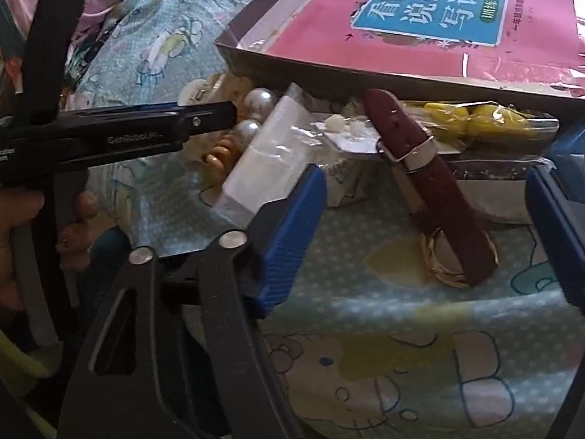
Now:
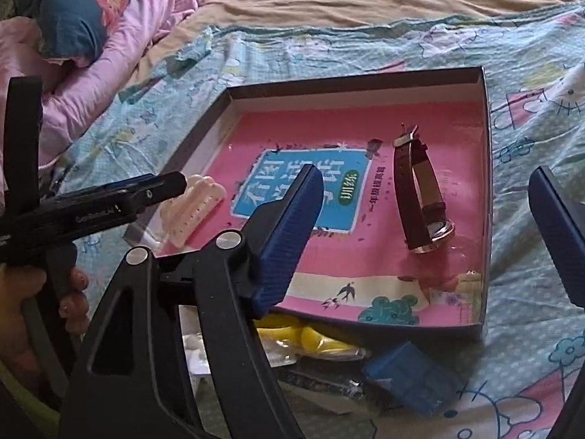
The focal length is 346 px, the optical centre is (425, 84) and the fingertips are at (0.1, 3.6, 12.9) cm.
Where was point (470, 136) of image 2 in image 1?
out of view
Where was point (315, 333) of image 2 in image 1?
[498, 107]
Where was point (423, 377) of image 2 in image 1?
out of view
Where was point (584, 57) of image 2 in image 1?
out of view
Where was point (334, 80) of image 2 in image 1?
out of view
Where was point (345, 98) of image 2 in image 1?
out of view
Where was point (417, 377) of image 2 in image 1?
out of view
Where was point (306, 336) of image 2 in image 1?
[486, 112]
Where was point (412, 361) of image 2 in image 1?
out of view
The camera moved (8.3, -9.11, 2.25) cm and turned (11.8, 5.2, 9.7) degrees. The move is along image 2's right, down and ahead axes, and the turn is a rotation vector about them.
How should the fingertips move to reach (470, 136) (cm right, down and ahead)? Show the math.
Match in image 1: out of view, so can't triangulate
Depth by eye ≈ 29.1 cm
Right of the camera = (x − centre x) × depth ÷ focal length = (470 − 425) × 29.1 ÷ 346 = 3.8 cm
Down from the camera = (y − centre y) × depth ÷ focal length = (136 − 84) × 29.1 ÷ 346 = 4.4 cm
From the fingertips = (right, down, depth) − fingertips = (3.8, 4.4, 29.1) − (0.1, 3.6, 12.9) = (3.7, 0.8, 16.2) cm
Between the fingers? no
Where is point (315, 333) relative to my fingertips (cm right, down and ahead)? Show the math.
Match in image 1: (498, 107)
Lens distortion: too large to triangulate
Depth by eye ≈ 14.0 cm
Right of the camera ≈ -5.8 cm
Down from the camera ≈ 13.1 cm
From the fingertips = (right, down, depth) − fingertips = (-5.8, 13.1, 14.0) − (0.1, 3.6, 12.9) = (-5.9, 9.5, 1.1) cm
Between the fingers? no
